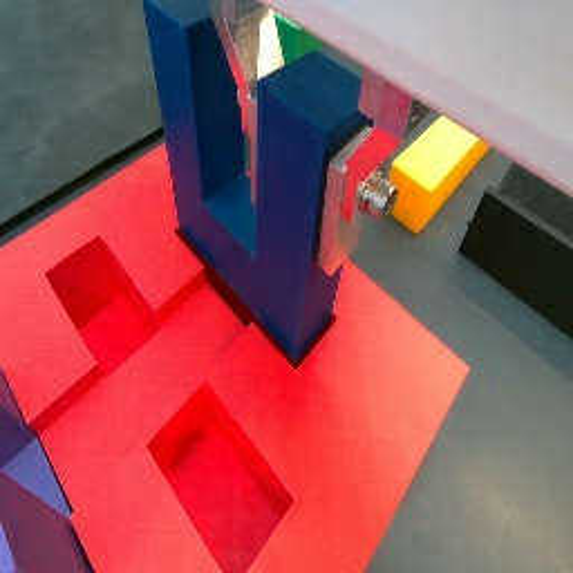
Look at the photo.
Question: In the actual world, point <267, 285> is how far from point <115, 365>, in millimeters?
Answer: 118 millimeters

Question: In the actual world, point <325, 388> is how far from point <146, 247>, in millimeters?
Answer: 123 millimeters

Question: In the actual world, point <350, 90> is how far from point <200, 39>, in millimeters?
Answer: 67 millimeters

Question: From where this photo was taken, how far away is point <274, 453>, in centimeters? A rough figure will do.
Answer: 15 centimeters

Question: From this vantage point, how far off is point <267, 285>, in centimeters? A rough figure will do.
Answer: 17 centimeters

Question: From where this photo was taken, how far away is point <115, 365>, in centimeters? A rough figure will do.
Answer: 22 centimeters

